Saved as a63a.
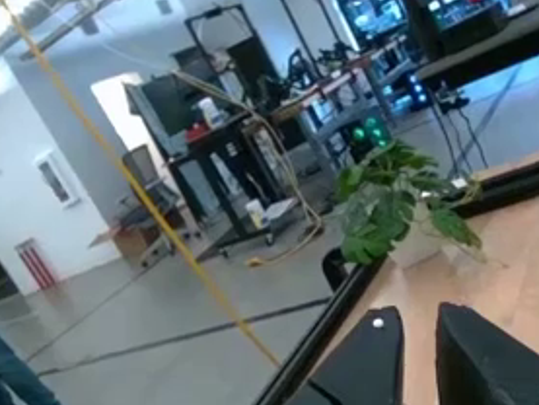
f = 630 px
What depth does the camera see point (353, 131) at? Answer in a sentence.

I'd say 15.0 ft.

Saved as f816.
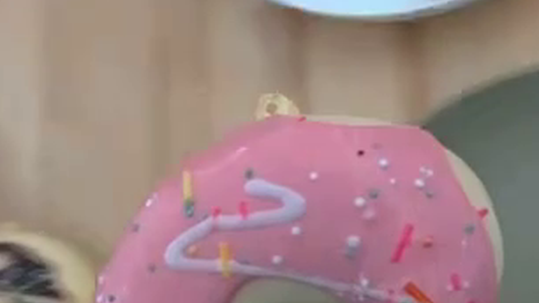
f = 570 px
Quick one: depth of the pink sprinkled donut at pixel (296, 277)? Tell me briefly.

Looks like 0.3 ft.

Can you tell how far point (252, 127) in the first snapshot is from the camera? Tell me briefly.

About 14.2 ft from the camera.

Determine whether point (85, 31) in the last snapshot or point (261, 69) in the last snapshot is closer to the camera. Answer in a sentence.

Point (261, 69) in the last snapshot is nearer.

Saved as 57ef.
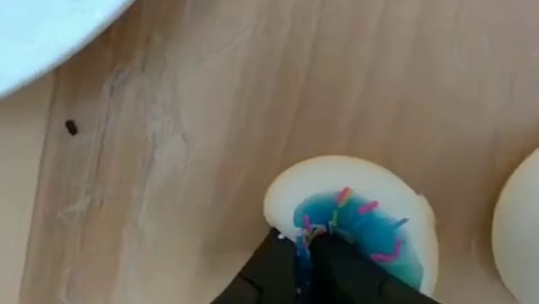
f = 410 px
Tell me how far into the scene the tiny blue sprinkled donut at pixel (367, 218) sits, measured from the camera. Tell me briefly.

Approximately 0.3 ft.

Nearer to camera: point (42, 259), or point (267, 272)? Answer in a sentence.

That's point (267, 272).

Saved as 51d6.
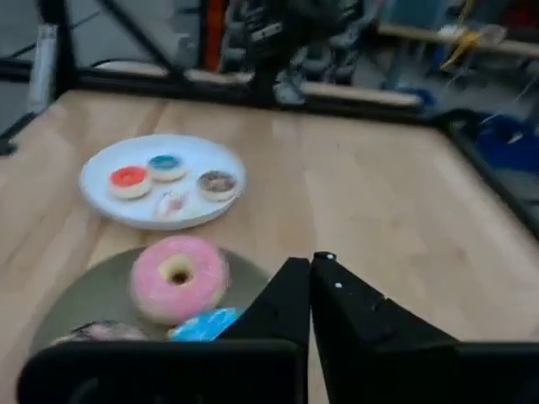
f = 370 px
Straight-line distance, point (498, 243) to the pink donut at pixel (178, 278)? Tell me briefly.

Around 1.3 ft, point to point.

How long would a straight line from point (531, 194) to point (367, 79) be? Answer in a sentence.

The distance is about 4.5 ft.

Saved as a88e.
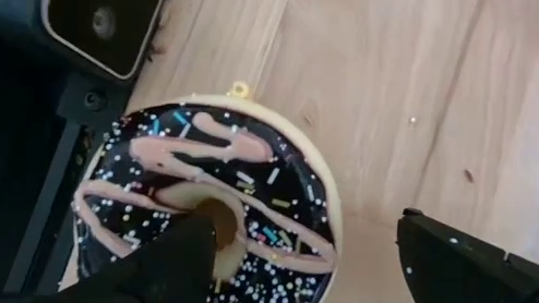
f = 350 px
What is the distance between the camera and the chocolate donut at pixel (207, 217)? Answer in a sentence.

It's about 0.3 ft away.

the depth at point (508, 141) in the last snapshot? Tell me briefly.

Somewhere near 0.4 ft.

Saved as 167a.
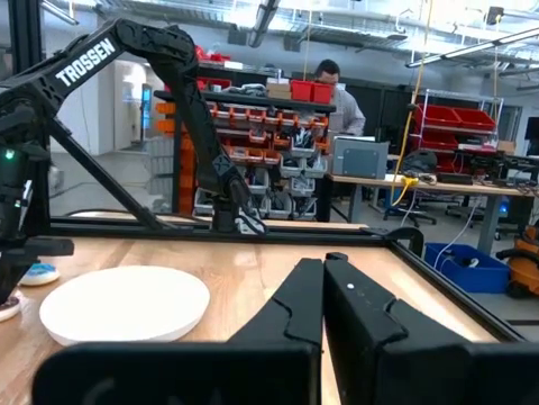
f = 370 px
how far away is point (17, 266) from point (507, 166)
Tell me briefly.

approx 12.9 ft

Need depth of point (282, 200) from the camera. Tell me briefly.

8.2 ft from the camera.

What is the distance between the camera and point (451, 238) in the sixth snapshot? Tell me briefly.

11.2 ft.

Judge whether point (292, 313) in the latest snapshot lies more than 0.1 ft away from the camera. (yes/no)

yes

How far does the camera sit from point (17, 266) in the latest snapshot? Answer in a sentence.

The camera is 1.4 ft from point (17, 266) in the latest snapshot.

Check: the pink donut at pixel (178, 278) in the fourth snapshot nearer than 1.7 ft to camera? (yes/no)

yes

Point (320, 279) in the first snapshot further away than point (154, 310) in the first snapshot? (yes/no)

no

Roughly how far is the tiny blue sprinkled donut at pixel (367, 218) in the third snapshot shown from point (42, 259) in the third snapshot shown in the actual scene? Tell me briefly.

Approximately 0.3 ft.

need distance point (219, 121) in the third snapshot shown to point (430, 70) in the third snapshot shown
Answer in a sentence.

They're about 0.2 ft apart.

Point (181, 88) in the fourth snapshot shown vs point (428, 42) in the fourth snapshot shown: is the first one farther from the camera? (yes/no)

no

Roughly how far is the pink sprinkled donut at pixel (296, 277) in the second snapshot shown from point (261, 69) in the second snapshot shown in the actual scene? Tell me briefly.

approx 0.6 ft

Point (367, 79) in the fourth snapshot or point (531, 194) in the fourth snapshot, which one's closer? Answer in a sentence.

That would be point (531, 194) in the fourth snapshot.

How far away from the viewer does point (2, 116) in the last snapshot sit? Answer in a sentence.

The depth is 1.4 ft.

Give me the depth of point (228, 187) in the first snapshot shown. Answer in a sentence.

I'd say 14.4 ft.

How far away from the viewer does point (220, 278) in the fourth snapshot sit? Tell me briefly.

About 1.0 ft.

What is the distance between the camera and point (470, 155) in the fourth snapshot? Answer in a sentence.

Point (470, 155) in the fourth snapshot sits about 2.1 ft away.

